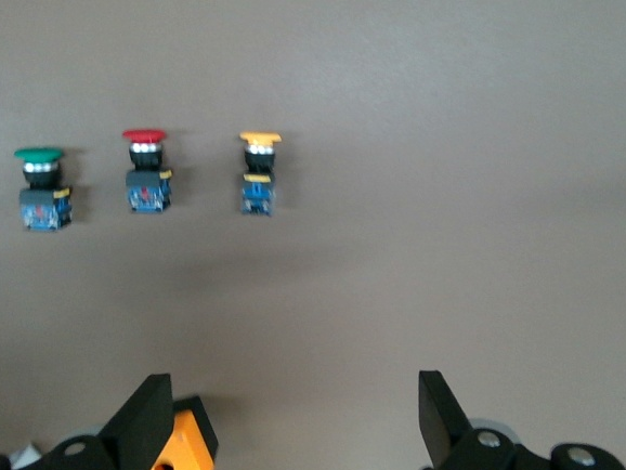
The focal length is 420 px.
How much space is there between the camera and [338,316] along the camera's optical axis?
47.4 cm

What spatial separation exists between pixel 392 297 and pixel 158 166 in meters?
0.282

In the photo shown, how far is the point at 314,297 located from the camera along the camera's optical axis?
46.7 cm

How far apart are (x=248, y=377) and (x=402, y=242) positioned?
0.238 m

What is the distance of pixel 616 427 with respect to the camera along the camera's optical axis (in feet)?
1.698

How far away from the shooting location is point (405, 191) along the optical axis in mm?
435

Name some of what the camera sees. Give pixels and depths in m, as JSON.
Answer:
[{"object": "yellow button", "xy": [259, 169], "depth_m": 0.403}]

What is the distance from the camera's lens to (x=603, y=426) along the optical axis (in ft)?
1.698

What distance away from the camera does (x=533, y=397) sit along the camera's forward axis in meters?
0.506

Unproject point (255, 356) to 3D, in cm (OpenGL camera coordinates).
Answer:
(-6.7, -14.0, -48.7)

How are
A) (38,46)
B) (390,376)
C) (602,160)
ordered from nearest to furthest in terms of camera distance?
1. (38,46)
2. (602,160)
3. (390,376)

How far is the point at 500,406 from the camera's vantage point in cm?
50.9

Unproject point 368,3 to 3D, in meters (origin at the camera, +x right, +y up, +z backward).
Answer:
(0.052, 0.218, -0.386)

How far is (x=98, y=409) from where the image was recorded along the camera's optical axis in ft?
1.653

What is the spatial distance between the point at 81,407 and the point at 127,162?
0.301 m

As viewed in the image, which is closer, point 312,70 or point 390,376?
point 312,70

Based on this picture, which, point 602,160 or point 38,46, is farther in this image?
point 602,160

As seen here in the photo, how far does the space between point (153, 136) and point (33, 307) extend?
245 millimetres
